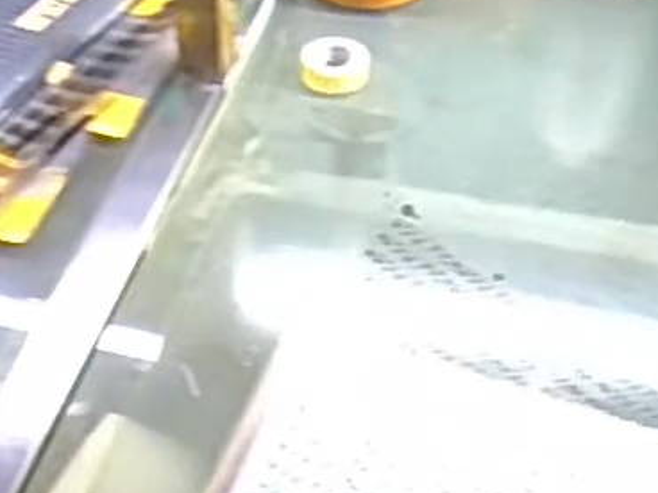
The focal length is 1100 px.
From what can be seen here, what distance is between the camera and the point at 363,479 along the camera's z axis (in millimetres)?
410

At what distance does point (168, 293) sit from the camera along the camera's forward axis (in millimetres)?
571

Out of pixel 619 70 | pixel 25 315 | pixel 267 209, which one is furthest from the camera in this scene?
pixel 619 70

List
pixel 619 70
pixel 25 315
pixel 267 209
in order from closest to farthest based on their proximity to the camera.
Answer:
1. pixel 25 315
2. pixel 267 209
3. pixel 619 70

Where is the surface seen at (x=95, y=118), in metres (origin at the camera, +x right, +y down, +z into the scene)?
(-0.135, -0.074, 0.631)

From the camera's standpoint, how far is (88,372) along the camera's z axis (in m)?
0.527

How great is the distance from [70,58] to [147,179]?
0.387 ft

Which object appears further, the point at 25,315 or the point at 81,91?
the point at 81,91

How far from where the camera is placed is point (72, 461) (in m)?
0.489

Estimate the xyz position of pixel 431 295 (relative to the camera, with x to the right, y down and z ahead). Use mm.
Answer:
(54, 26, 584)

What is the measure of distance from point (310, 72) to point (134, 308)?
8.09 inches

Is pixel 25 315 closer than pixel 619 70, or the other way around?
pixel 25 315

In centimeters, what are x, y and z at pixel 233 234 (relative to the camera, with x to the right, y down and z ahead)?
(-5.3, -0.6, 60.1)

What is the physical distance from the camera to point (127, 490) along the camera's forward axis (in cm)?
47.8

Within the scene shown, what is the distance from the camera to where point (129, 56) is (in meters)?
0.673

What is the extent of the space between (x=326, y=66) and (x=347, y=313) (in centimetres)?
18.3

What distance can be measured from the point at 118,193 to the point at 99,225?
0.026m

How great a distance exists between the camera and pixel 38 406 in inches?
19.92

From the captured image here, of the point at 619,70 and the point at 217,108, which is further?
the point at 619,70

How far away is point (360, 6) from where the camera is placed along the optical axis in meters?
0.731

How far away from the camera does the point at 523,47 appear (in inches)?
31.81

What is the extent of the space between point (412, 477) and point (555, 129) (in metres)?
0.476

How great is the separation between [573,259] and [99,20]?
13.33 inches
